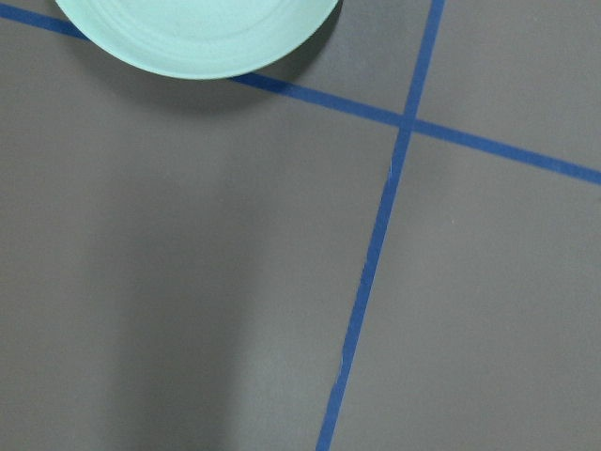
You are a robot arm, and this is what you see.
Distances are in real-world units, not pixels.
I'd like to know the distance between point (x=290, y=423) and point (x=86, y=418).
15.9 centimetres
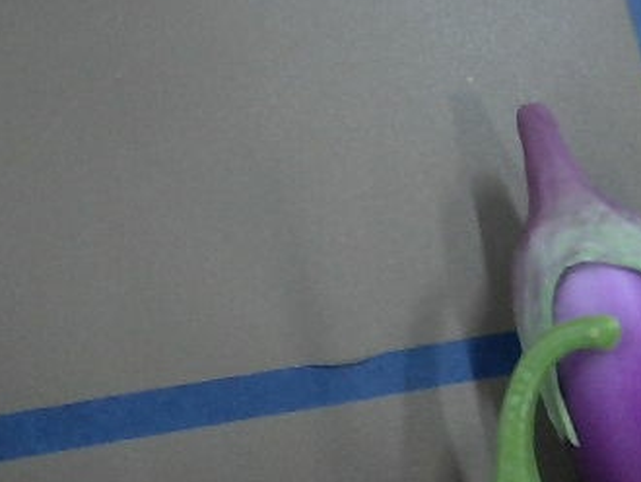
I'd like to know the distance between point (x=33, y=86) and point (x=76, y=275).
4.7 centimetres
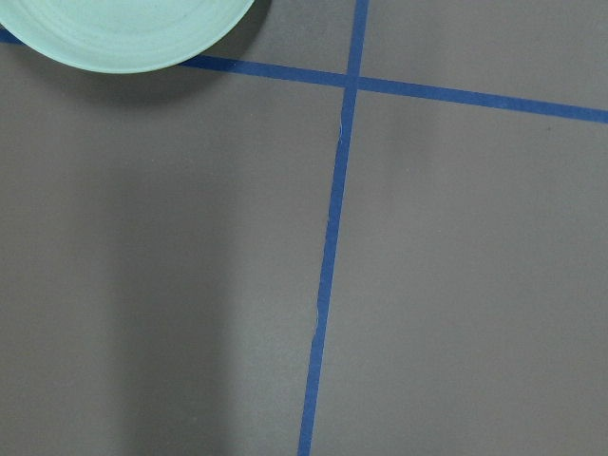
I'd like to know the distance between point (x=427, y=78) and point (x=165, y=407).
35.0 centimetres
